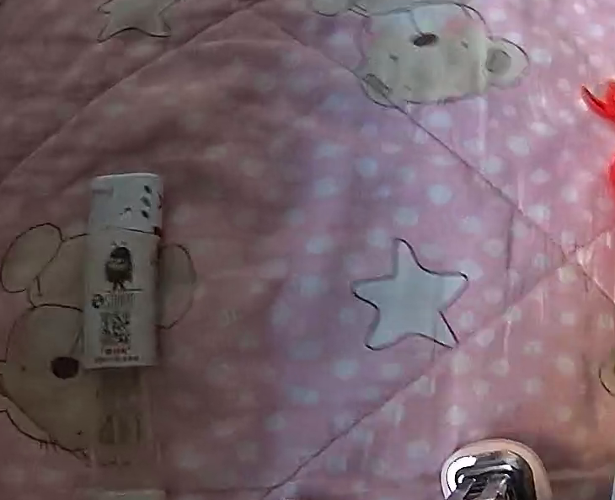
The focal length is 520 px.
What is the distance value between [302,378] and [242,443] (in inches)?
0.85

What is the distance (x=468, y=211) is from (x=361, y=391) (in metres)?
0.05

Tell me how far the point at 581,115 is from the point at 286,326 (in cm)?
10.6

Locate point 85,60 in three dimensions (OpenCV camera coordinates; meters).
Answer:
(-0.067, -0.059, 0.137)

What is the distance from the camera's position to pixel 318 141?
0.436ft

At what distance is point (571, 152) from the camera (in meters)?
0.14

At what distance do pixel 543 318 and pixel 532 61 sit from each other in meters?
0.08

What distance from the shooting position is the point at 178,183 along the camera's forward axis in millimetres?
130

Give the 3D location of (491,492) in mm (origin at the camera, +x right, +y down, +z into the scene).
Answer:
(42, 55, 104)

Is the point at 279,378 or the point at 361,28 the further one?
the point at 361,28

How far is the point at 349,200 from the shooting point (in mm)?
130

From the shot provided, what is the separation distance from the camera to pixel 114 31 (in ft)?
0.46

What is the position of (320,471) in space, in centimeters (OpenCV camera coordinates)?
(0.2, 5.3, 11.6)

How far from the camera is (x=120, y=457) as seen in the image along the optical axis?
116mm

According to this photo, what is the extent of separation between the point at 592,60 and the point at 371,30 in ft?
0.23

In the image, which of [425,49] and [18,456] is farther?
[425,49]

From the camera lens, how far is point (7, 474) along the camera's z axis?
0.373ft

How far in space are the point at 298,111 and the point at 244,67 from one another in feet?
0.07

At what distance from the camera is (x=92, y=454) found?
116mm

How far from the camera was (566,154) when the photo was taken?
0.443 feet
